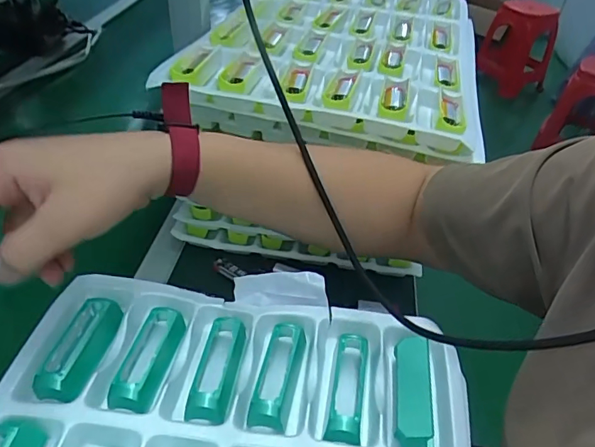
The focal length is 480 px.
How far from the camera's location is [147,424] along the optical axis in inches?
12.21

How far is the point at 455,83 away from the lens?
533 millimetres

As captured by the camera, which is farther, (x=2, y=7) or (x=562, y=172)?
(x=2, y=7)

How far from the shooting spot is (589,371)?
26.1 centimetres

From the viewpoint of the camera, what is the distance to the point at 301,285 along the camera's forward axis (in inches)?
15.66

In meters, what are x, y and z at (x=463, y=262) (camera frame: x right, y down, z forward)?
(0.129, 0.030, 0.367)

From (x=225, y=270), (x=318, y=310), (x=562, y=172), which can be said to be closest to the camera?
(x=562, y=172)

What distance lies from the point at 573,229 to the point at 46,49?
1152 mm

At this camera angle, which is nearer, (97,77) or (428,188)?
(428,188)

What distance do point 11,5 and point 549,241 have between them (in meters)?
1.154

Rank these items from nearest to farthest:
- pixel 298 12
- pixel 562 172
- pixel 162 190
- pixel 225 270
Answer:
pixel 562 172
pixel 162 190
pixel 225 270
pixel 298 12

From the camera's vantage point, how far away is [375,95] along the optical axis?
0.518m

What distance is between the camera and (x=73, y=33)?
1129mm

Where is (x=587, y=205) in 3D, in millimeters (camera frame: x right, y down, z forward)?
(172, -11, 277)

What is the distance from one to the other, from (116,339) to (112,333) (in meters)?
0.023

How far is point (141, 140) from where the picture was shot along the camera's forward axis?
32.7 cm

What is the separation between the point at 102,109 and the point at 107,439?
1.085m

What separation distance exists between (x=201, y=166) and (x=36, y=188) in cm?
10.3

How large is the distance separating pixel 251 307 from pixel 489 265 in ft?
0.626

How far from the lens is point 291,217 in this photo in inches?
14.97

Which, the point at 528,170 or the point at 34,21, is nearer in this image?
the point at 528,170

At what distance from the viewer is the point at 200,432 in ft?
1.021

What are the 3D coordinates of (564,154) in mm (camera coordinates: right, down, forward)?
(177, -45, 311)
